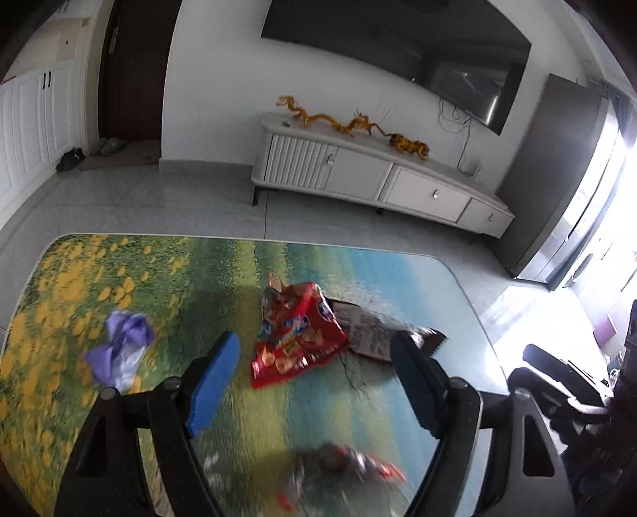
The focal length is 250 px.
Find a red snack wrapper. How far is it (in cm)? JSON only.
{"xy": [301, 336], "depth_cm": 18.6}
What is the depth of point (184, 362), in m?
0.159
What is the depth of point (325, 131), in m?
1.014
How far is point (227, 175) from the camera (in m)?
1.297
